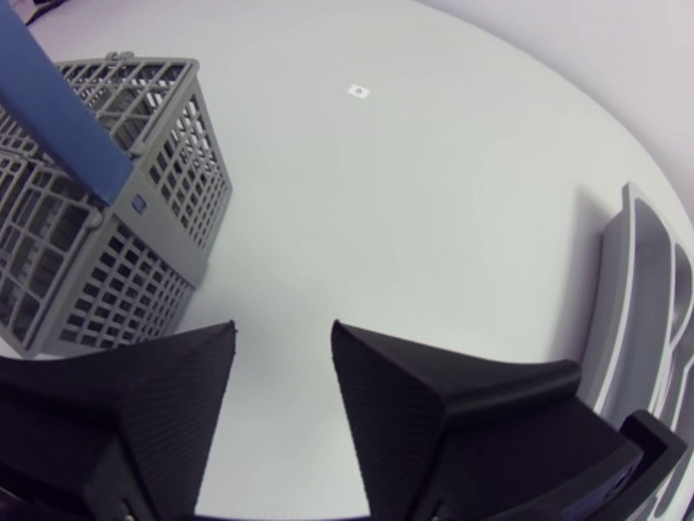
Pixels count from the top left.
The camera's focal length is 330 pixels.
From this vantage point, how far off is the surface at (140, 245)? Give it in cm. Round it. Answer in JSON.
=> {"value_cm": 12}
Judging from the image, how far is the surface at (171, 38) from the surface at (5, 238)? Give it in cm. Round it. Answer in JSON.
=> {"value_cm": 36}
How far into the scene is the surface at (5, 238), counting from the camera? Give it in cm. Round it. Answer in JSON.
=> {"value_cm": 8}
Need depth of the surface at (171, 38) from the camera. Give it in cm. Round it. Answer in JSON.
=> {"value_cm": 30}
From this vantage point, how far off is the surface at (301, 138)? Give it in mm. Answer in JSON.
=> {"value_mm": 255}
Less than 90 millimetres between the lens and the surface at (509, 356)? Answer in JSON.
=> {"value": false}
